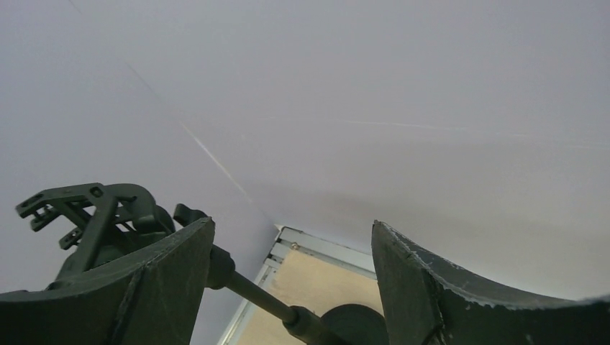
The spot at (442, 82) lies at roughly 0.16 m from the camera.
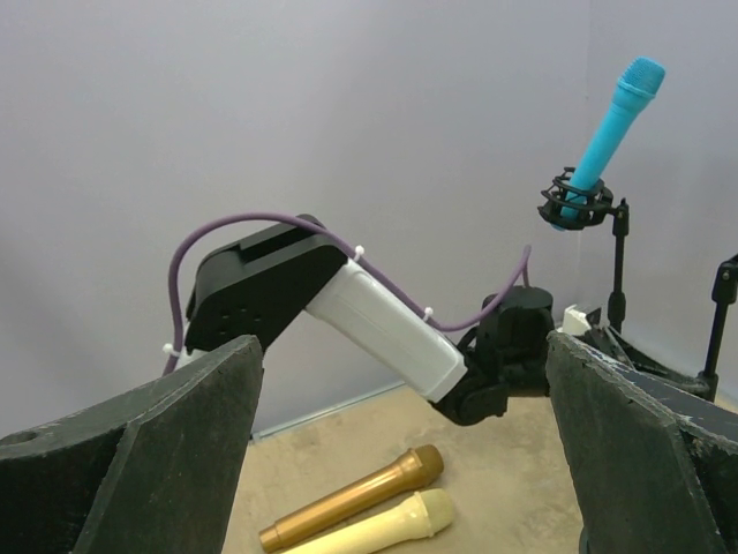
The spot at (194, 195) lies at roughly 0.67 m from the camera.
